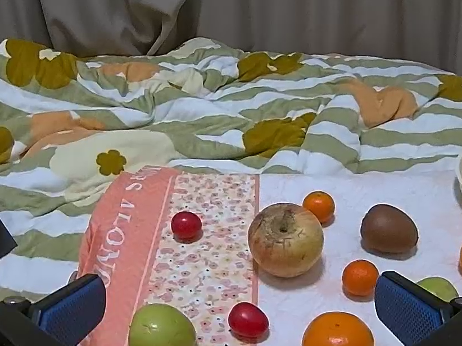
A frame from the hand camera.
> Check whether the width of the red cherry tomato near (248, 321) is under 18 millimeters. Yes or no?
no
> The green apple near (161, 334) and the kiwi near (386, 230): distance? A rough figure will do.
248 millimeters
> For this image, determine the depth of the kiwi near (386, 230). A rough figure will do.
415 millimeters
